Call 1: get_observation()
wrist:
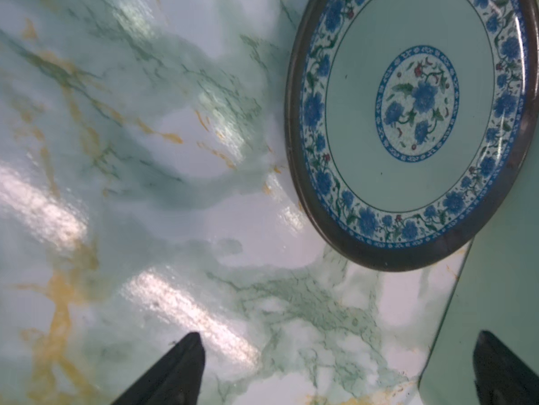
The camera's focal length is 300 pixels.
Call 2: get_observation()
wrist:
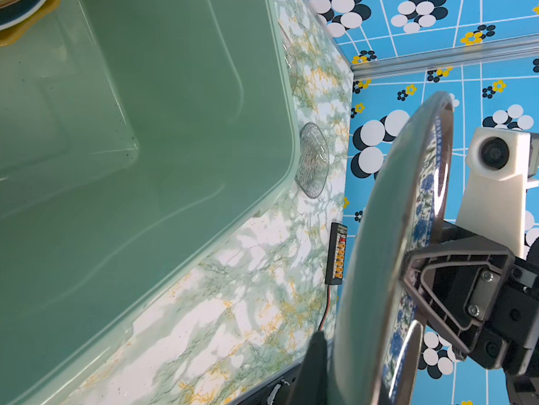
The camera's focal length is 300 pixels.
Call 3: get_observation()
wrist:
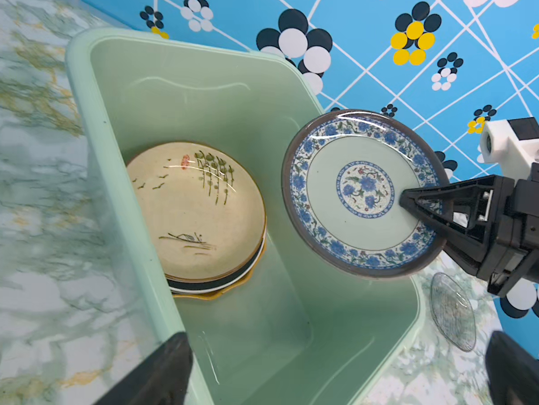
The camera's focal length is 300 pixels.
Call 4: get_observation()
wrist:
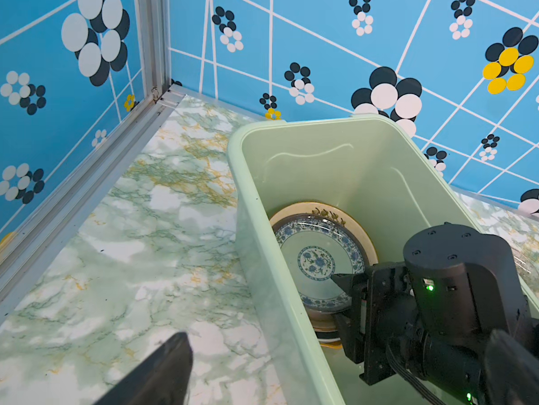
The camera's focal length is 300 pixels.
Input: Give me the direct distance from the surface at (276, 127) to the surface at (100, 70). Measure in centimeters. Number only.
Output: 32.5
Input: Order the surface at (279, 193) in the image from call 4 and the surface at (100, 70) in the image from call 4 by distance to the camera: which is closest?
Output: surface at (279, 193) in the image from call 4
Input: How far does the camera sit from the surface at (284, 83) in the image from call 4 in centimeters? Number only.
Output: 60.8
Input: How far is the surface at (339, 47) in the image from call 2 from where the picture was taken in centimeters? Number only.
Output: 81.6
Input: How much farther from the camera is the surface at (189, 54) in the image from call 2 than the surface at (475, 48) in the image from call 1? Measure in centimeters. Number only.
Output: 14.3
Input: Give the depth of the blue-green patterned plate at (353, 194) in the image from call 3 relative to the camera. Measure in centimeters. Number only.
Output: 26.2
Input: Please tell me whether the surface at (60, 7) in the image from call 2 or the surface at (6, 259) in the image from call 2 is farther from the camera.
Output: surface at (60, 7) in the image from call 2
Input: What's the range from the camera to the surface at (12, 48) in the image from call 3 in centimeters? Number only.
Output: 45.3
